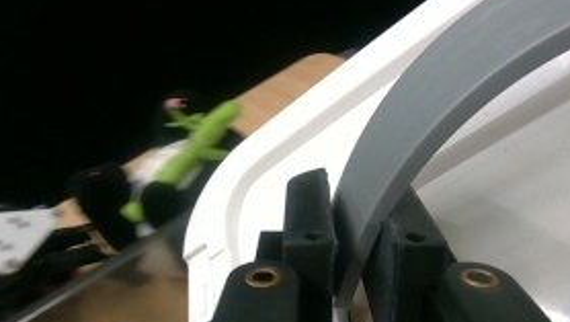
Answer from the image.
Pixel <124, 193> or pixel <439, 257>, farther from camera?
Pixel <124, 193>
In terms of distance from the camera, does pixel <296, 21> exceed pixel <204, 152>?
Yes
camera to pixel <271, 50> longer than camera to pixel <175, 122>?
Yes
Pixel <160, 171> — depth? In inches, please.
13.7 inches
